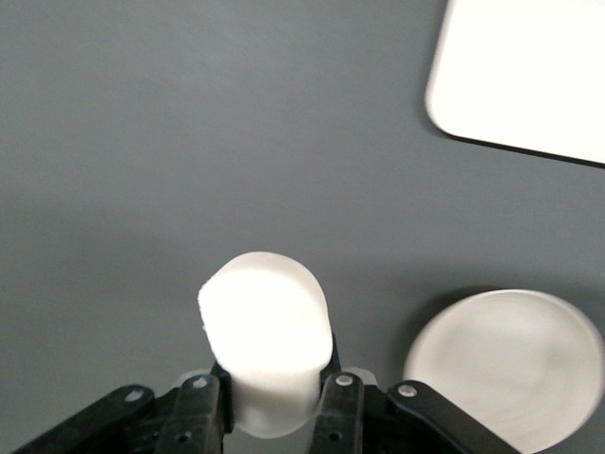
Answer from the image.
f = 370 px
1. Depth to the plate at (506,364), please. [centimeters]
40.2 centimetres.
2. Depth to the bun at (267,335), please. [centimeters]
12.1 centimetres.
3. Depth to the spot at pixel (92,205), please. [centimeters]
39.8 centimetres.
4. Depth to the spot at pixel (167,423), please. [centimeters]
9.3 centimetres.
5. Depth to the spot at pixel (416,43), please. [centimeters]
34.4 centimetres.
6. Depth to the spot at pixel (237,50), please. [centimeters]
35.5 centimetres.
